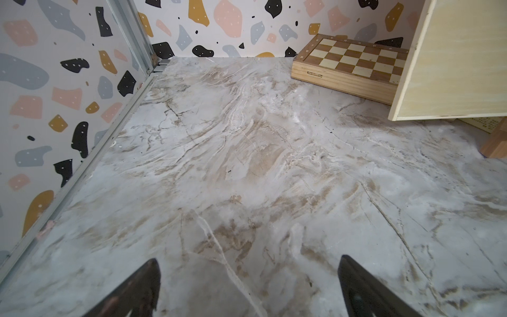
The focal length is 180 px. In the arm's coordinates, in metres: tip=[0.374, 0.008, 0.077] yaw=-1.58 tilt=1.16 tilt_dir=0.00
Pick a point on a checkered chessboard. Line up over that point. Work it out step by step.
Checkered chessboard: at (374, 62)
Going straight down, the gripper lands at: (254, 285)
Offset right in the picture ~ 0.199 m
Offset up in the picture ~ 0.278 m
Picture right, in the arm's axes = (cos(yaw), sin(yaw)) = (cos(-1.58), sin(-1.58)) = (-0.009, -1.000)
Picture up, in the arm's axes = (-sin(yaw), cos(yaw)) = (1.000, -0.009)
Move = offset right * picture right + offset up * picture up = 0.199 * (-0.009, -1.000) + 0.278 * (1.000, -0.009) = (0.276, -0.202) m
New position = tip + move = (0.374, 0.008) + (0.276, -0.202) = (0.650, -0.194) m
Distance to move = sqrt(0.276**2 + (-0.202)**2) = 0.342 m
Lined up before moving (within 0.02 m)? 0.342 >= 0.02, so no
